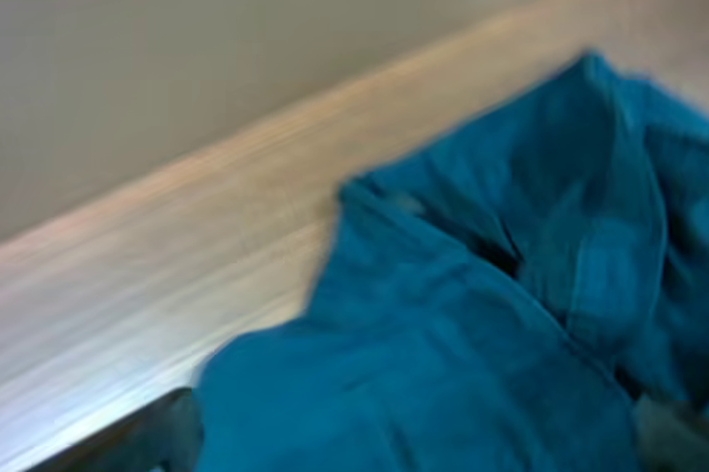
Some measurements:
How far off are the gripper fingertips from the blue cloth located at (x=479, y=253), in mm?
218 millimeters, roughly.
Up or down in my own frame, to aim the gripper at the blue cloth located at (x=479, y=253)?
Go down.
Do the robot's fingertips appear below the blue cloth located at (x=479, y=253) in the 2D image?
Yes.
